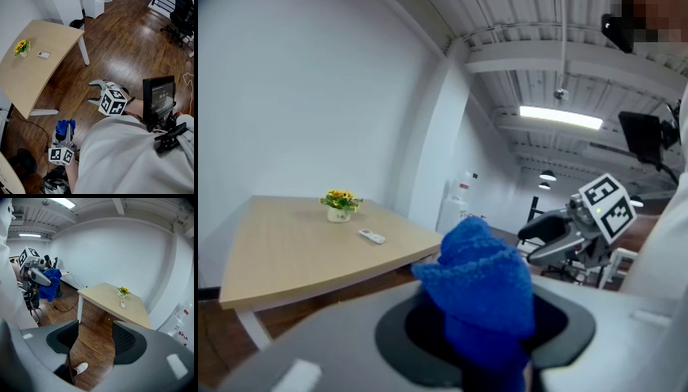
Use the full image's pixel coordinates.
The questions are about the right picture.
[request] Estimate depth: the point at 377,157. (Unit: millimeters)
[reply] 1407 mm
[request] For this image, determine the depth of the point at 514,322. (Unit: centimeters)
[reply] 5 cm
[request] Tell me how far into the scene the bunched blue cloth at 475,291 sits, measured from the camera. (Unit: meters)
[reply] 0.06 m
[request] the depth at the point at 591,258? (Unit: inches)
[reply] 6 in
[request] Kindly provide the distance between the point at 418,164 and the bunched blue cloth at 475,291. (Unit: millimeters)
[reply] 1520 mm
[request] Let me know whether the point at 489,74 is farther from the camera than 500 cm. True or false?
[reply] false
